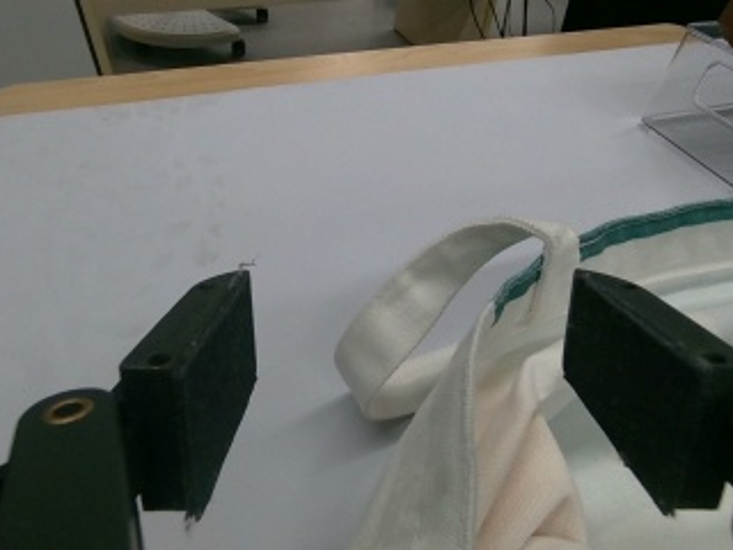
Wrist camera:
Operator: So how far away from us is the spot at pixel x=658, y=182 in this picture in millimetres? Digits only.
Robot: 349
Operator: As seen in the photo, which lies farther from the camera: the spot at pixel x=502, y=388 or the spot at pixel x=200, y=49?
Robot: spot at pixel x=200, y=49
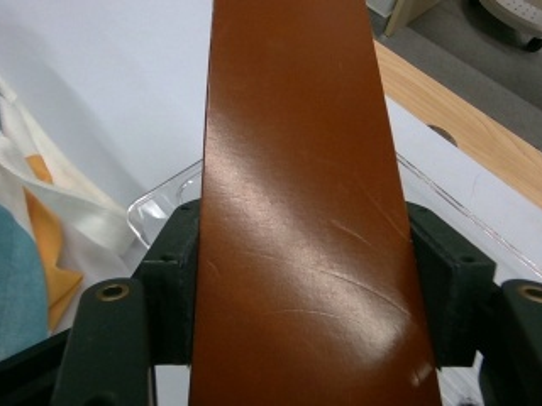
Operator: So how far away from us is the spot at pixel x=202, y=332 in this picture in millimetres? Digits only.
Robot: 74
Operator: As seen in the photo, which lies farther from the camera: the spot at pixel x=214, y=340 or the spot at pixel x=48, y=100?
Robot: spot at pixel x=48, y=100
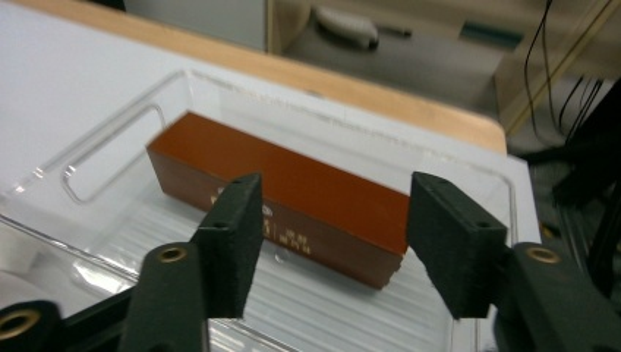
Operator: So how far away from us is the spot at pixel x=87, y=69 in this picture in millimetres? Digits only.
Robot: 362
Operator: As seen in the photo, which lies farther from the camera: the spot at pixel x=489, y=250 or the spot at pixel x=605, y=172?
Robot: spot at pixel x=605, y=172
